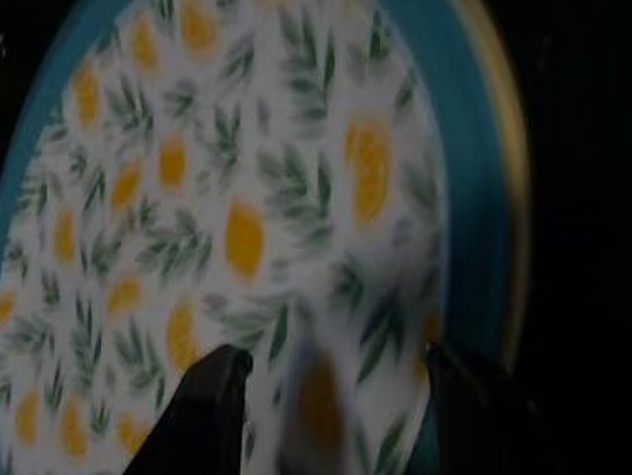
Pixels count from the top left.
Measure the surface at (460, 186) to the surface at (116, 165), straight line.

11.7 centimeters

Depth to the surface at (116, 165), please.

20.2 centimeters

The surface at (133, 12) is how far from the surface at (204, 188)?

6.5 centimeters

